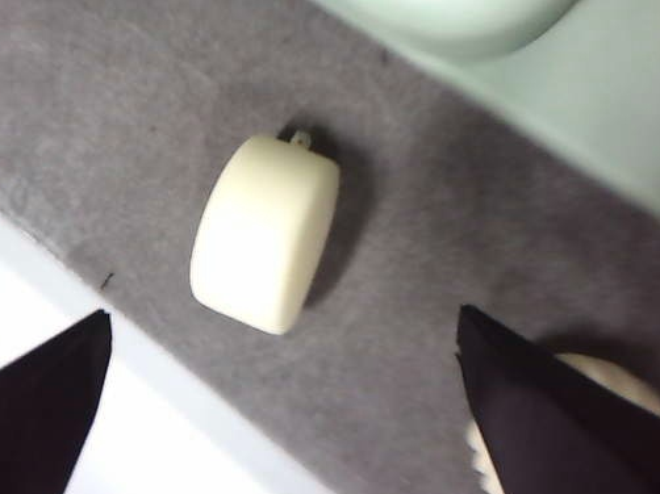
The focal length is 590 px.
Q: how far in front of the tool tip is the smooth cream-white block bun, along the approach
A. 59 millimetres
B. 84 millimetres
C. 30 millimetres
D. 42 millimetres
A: A
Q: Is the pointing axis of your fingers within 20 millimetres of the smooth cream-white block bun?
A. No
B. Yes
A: B
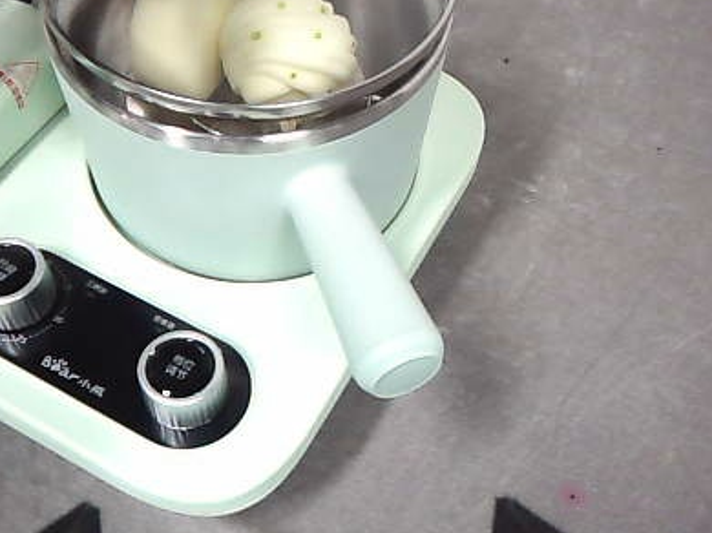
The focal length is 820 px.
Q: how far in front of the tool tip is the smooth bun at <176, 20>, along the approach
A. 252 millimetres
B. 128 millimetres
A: A
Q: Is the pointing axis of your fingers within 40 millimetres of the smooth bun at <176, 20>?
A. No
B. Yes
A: A
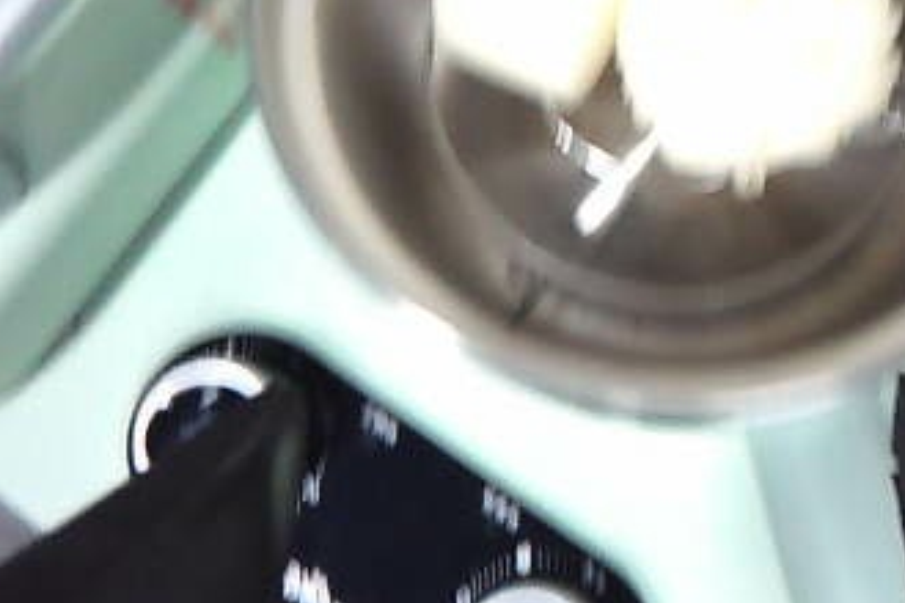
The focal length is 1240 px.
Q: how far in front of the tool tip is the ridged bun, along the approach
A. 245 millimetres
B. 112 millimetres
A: B
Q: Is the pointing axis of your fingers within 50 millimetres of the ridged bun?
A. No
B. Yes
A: B
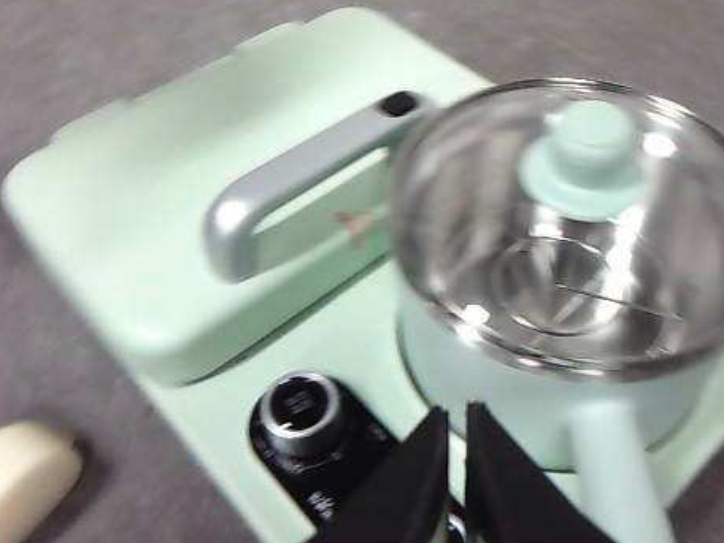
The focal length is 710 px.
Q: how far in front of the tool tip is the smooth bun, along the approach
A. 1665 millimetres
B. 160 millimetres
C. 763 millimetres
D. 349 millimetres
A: B
